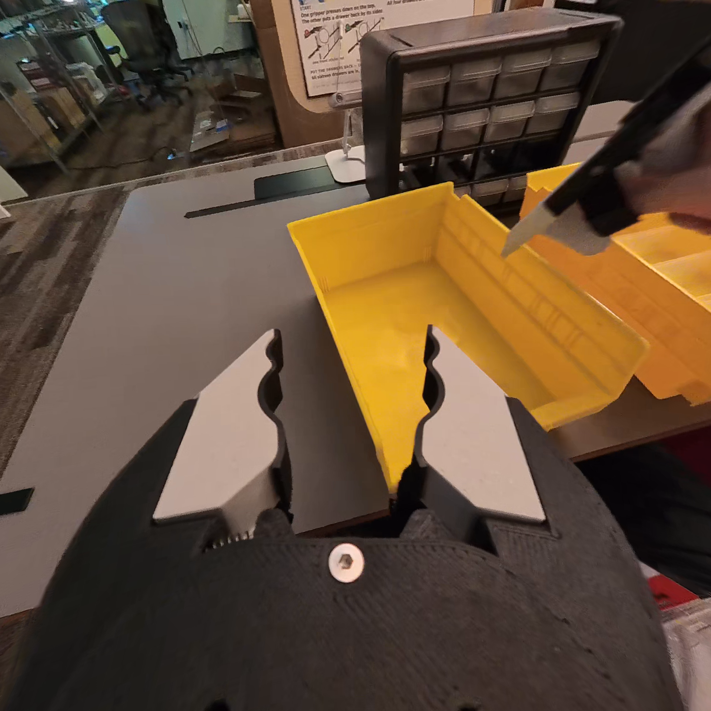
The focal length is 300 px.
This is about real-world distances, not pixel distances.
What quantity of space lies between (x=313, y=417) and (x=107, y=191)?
3.201m

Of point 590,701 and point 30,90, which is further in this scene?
point 30,90

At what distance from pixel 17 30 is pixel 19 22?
84mm

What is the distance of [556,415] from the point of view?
22.8 cm

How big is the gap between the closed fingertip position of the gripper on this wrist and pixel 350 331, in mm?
223

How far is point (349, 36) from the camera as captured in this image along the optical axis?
1.515 ft

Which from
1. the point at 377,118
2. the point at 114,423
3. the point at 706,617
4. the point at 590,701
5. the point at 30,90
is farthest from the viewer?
the point at 30,90

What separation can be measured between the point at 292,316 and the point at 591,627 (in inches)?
15.18

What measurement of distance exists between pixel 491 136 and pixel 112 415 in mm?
581

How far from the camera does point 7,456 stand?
1109 millimetres

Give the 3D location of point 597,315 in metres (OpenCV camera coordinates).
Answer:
(0.190, -0.031, 0.234)

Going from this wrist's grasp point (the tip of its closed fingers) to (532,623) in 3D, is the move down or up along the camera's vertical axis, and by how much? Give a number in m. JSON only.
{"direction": "down", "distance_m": 0.053}

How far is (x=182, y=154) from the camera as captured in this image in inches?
107.81

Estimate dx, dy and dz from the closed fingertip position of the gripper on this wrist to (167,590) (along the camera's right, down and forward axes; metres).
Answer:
(-0.029, 0.052, -0.105)

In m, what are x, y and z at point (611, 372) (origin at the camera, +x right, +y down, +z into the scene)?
(0.201, 0.013, 0.233)

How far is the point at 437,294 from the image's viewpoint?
1.315ft

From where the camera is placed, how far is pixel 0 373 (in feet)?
4.436

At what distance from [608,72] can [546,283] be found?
3.453ft

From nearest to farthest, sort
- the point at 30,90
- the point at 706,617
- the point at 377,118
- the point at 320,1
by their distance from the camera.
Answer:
1. the point at 706,617
2. the point at 377,118
3. the point at 320,1
4. the point at 30,90

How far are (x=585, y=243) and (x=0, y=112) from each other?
4.023 m

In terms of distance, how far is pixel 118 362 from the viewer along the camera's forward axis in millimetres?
375

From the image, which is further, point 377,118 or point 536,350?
point 377,118

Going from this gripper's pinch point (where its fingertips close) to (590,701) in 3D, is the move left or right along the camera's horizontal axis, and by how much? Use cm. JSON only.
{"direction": "right", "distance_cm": 3.0}

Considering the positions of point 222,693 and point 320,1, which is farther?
point 320,1

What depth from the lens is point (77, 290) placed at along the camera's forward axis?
5.460 feet

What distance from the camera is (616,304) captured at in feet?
0.988

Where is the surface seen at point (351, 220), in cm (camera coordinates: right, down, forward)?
(-0.5, -16.2, 35.8)
